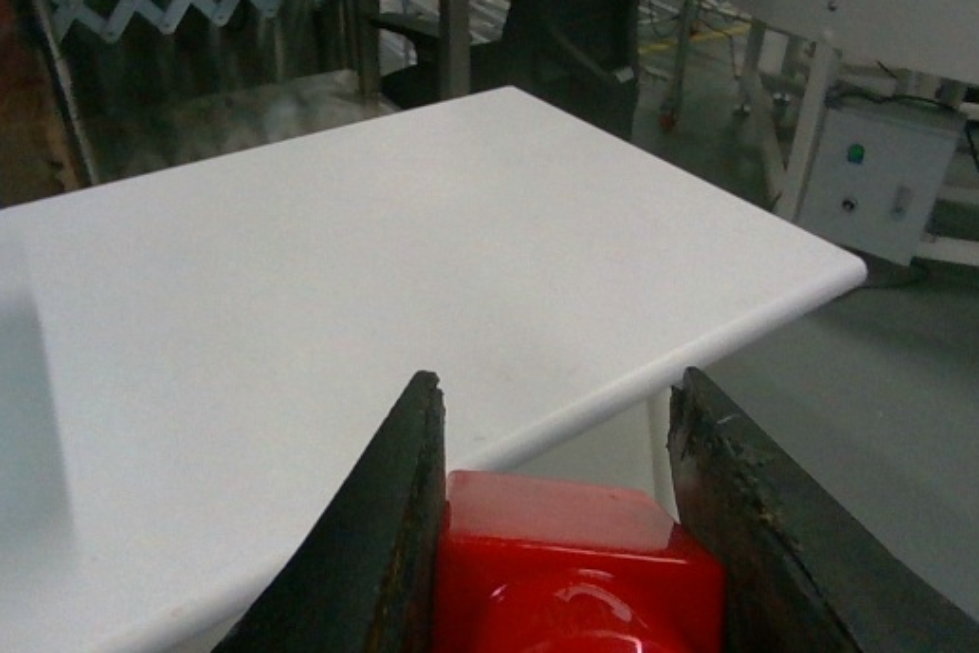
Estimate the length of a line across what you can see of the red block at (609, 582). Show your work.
Physical size ~ 3.0 cm
Opposite edges: (436, 577), (723, 586)
Apparent size = sqrt((723 - 436)**2 + (586 - 577)**2) = 287 px
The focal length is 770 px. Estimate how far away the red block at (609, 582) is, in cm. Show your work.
Depth = focal length * physical size / apparent size = 770 * 3.0 / 287 = 8.0 cm
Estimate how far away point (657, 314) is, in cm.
55.3
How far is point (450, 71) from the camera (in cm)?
128.6
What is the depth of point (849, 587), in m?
0.065
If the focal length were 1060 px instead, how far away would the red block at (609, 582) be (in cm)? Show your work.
Depth = focal length * physical size / apparent size = 1060 * 3.0 / 287 = 11.1 cm
